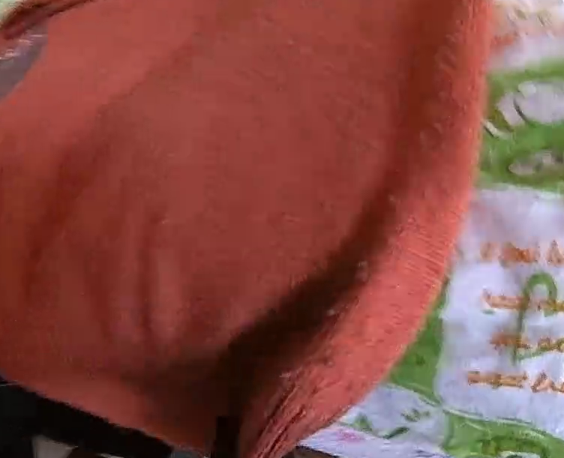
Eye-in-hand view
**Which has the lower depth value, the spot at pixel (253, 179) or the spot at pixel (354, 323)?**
The spot at pixel (354, 323)

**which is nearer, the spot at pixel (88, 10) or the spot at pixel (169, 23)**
The spot at pixel (169, 23)

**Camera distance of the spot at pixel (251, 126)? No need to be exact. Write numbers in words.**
Thirteen centimetres

